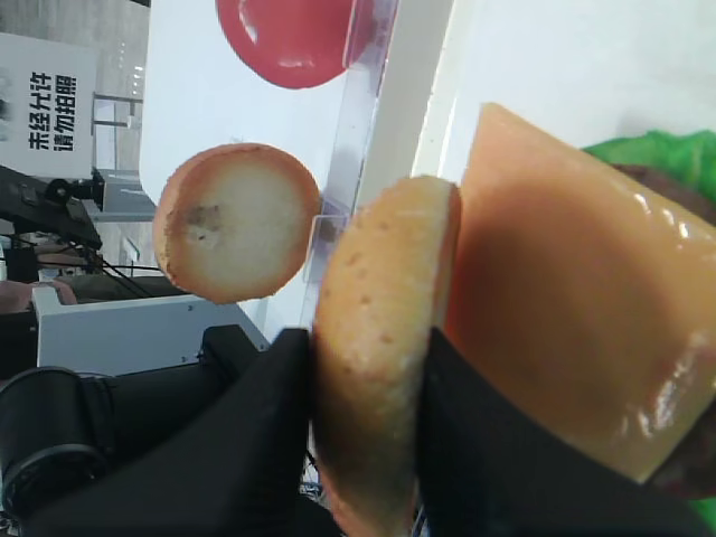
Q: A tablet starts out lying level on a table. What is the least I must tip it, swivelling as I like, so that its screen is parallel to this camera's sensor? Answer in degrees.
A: 54
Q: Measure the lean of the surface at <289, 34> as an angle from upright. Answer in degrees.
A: 13
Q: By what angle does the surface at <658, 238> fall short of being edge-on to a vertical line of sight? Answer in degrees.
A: 87
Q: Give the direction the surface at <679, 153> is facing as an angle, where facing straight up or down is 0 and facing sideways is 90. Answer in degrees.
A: 20
